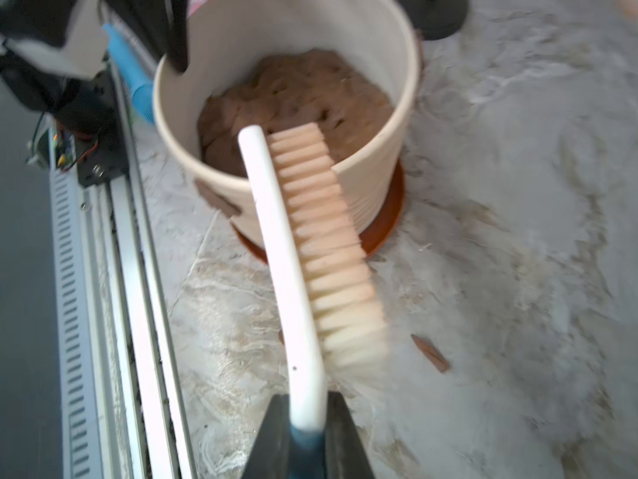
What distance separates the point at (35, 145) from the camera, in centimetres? Around 44.0 cm.
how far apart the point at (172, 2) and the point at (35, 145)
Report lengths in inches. Around 16.8 in.
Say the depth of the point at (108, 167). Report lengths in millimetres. Around 405 mm.
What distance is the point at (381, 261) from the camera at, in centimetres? Around 33.8 cm.
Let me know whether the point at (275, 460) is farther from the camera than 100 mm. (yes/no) No.
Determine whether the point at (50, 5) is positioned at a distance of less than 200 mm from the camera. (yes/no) Yes.
